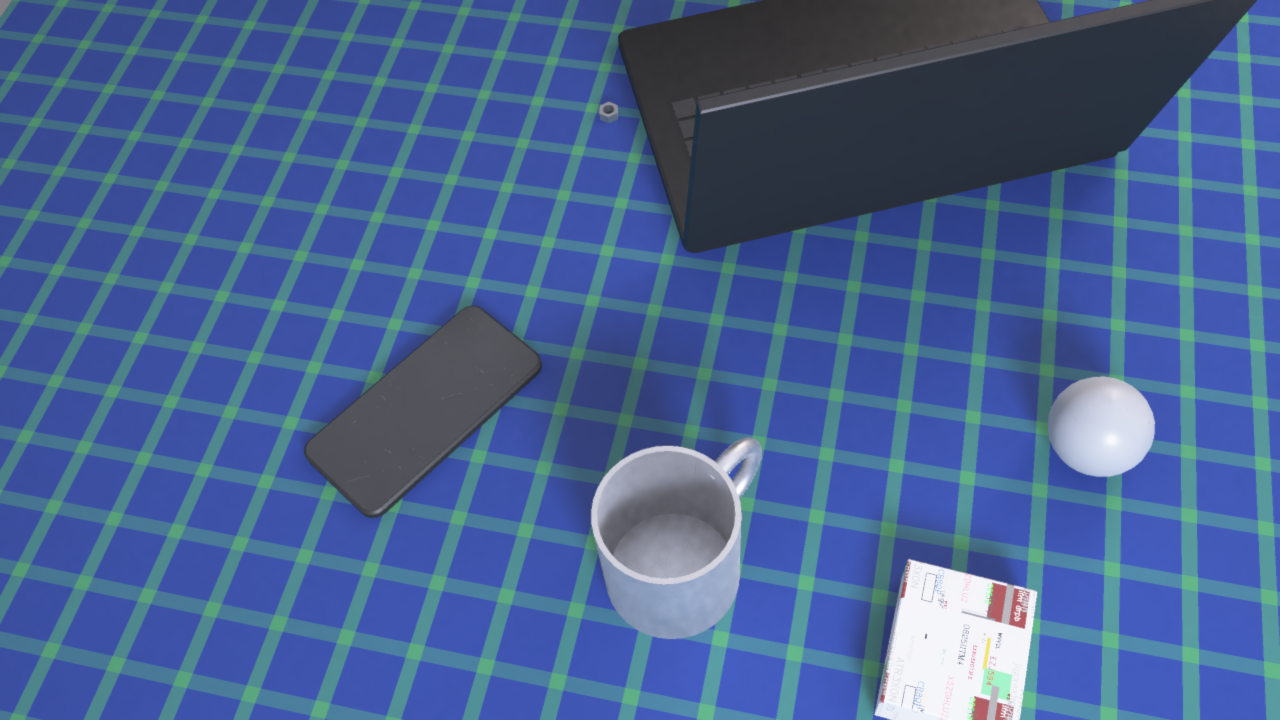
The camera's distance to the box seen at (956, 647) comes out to sixty-two centimetres.
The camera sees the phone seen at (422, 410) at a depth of seventy-three centimetres.
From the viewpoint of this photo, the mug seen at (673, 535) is sixty-eight centimetres away.
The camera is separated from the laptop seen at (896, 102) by sixty-five centimetres.
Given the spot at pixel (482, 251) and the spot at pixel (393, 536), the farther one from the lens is the spot at pixel (482, 251).
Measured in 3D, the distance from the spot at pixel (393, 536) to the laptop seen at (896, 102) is thirty-eight centimetres.
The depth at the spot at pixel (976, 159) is seventy-five centimetres.
